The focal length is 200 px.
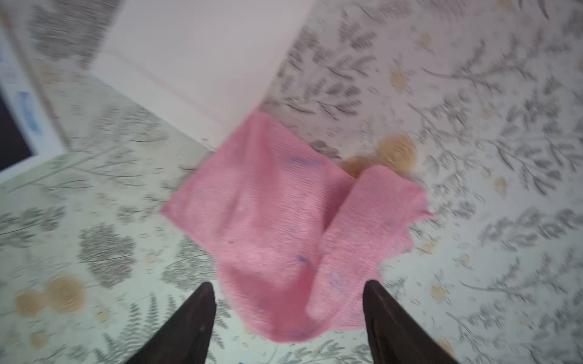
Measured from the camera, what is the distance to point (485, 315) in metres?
0.247

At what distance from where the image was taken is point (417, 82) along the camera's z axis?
229mm

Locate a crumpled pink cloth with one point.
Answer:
(283,220)

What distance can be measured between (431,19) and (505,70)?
0.107 meters

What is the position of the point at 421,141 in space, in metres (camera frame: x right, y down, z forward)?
(0.150, -0.041, 0.230)

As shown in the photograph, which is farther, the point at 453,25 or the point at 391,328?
the point at 453,25

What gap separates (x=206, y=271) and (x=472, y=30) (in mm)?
386

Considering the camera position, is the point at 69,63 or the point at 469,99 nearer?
the point at 69,63

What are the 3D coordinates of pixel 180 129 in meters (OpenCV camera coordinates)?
(-0.104, -0.046, 0.197)

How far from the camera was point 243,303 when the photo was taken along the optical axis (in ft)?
0.660

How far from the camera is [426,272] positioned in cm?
23.5

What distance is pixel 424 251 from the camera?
23.4 centimetres

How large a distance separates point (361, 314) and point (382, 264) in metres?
0.054

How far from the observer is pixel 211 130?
201mm

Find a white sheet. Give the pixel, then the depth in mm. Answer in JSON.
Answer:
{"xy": [202, 56], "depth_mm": 198}

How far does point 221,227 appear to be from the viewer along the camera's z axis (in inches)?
8.01

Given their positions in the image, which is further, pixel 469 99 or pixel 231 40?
pixel 469 99

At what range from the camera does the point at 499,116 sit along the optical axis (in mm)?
243

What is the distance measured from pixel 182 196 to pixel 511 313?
0.407m
